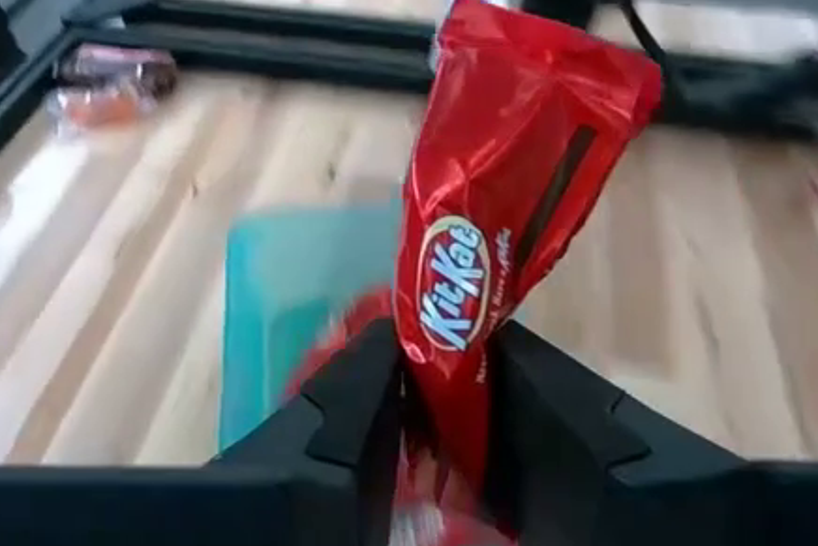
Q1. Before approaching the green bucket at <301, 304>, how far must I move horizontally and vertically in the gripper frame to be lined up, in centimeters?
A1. 6.3 centimeters left, 9.3 centimeters down

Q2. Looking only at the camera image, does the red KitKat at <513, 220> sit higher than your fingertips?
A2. yes

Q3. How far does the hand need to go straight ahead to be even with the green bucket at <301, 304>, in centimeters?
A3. 20.9 centimeters

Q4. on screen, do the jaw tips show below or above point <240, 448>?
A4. above

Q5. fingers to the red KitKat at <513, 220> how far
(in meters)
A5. 0.034 meters

